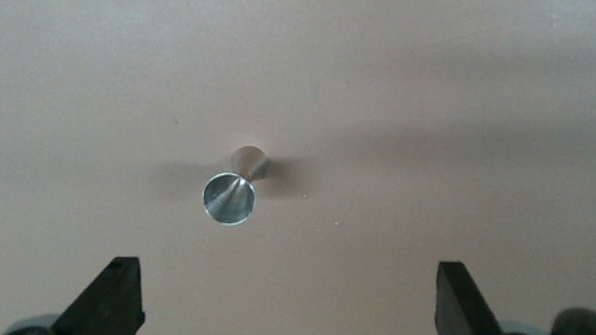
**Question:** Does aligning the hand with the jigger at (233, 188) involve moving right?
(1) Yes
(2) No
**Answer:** 2

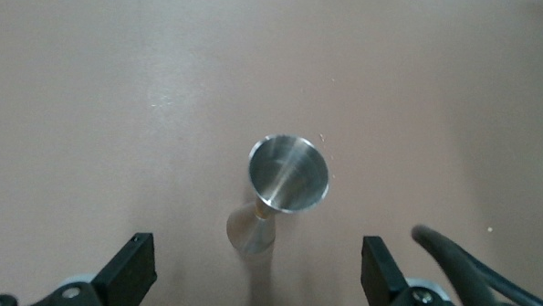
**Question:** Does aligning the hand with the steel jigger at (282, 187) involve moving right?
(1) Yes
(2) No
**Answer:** 1

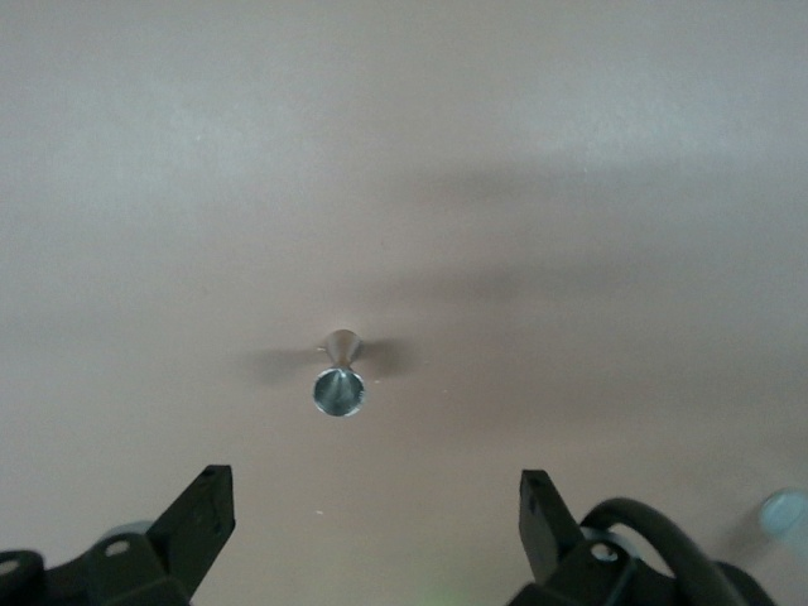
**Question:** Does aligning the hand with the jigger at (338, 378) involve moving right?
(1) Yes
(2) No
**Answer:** 2

